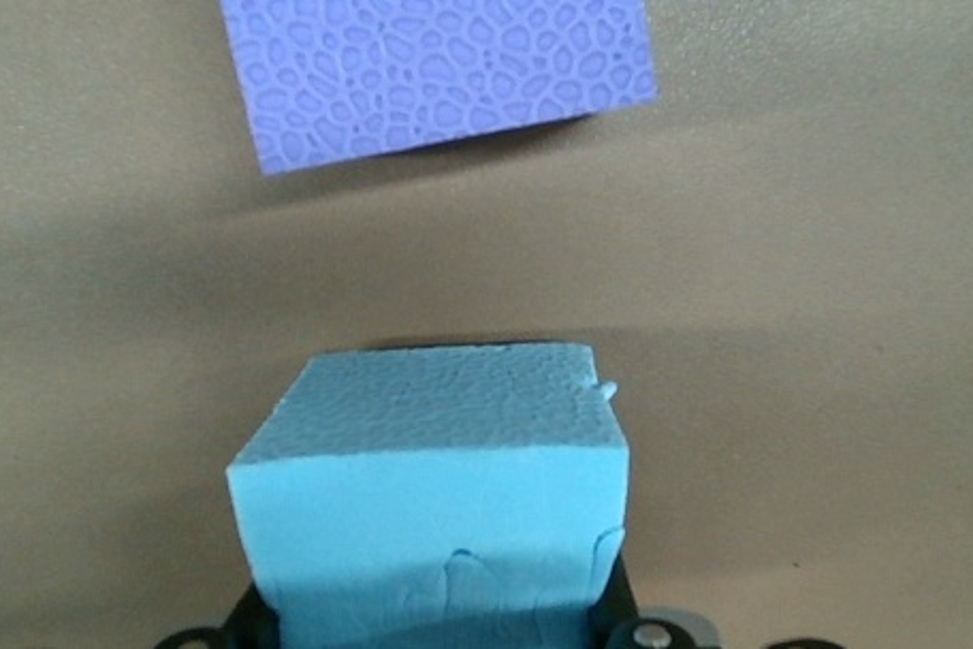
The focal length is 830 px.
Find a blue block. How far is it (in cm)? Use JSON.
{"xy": [427, 496], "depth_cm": 12.0}
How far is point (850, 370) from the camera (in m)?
0.19
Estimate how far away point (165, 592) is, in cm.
20.0
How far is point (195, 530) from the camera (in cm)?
19.7
